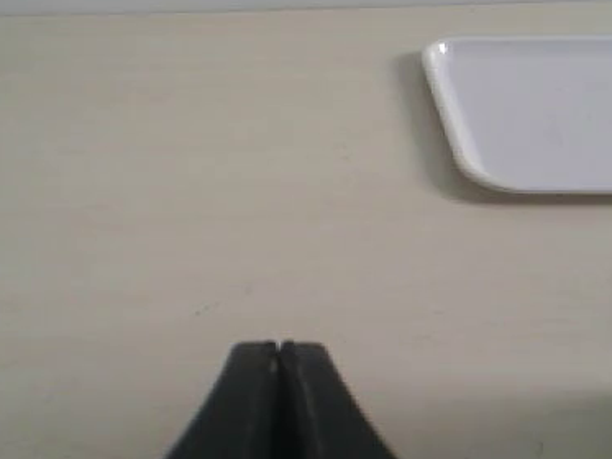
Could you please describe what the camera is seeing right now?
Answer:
The view looks down on a pale, wood-toned surface that is mostly bare. A shallow white item with a raised rim and a rounded corner is partly visible at the upper right. The dark tips of the gripper show at the bottom of the picture.
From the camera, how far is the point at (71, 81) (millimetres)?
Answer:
557 millimeters
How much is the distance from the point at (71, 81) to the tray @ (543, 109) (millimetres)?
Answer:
322 millimeters
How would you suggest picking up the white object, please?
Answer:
Grip its raised rim and keep it level.
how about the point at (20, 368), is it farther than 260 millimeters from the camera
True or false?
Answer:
true
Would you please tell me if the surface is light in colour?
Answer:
Yes, the surface is a pale beige.
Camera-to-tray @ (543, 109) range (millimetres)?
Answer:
535 millimeters
